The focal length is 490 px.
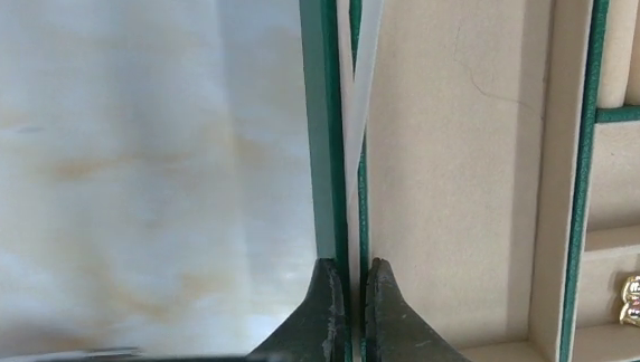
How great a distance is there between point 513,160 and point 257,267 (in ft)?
0.342

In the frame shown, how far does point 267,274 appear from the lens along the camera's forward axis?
192mm

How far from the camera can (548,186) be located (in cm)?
14.2

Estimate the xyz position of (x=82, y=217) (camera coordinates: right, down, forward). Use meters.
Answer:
(-0.085, 0.013, 0.179)

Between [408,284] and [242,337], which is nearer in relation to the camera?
[408,284]

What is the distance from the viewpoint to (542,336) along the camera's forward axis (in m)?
0.152

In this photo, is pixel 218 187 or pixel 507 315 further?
pixel 218 187

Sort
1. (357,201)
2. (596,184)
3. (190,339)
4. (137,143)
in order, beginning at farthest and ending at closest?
(190,339) > (137,143) > (596,184) > (357,201)

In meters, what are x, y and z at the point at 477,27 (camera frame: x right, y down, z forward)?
(0.043, -0.042, 0.130)

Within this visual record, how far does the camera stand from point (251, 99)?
0.175 m

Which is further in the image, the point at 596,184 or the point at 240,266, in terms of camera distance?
the point at 240,266

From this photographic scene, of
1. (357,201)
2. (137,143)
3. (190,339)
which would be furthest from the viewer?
(190,339)

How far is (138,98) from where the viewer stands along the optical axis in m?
0.171

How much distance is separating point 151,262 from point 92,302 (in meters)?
0.028

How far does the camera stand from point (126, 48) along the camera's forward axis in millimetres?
166

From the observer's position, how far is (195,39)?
0.168 metres

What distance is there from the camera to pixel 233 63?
0.171 meters

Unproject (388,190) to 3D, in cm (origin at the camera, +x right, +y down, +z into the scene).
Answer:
(2.0, 0.3, 14.0)

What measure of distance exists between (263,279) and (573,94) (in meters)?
0.129

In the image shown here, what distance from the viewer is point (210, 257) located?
188 millimetres

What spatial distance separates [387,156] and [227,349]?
114 mm

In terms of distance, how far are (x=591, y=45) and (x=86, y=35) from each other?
15.2 centimetres

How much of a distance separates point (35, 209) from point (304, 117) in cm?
10.0
